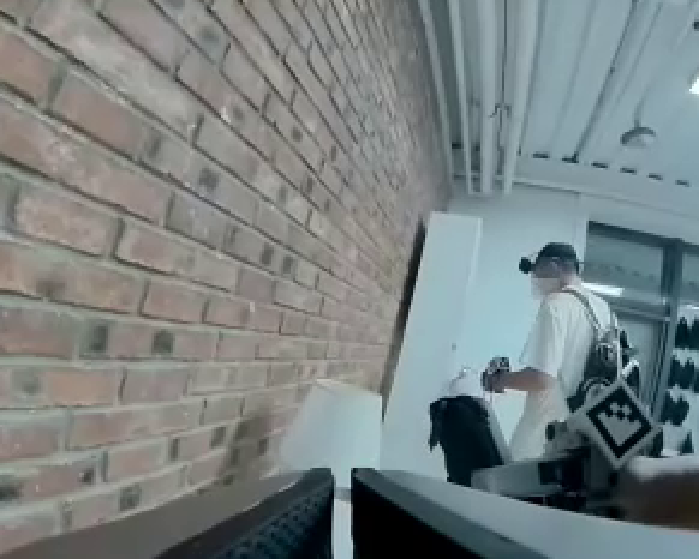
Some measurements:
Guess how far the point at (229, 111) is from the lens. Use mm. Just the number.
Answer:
506
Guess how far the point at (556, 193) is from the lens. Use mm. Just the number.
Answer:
2857
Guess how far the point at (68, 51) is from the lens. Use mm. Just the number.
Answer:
268
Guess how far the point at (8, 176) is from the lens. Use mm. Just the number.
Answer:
247
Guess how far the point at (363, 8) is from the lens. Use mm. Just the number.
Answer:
859
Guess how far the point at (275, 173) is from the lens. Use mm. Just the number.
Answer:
653
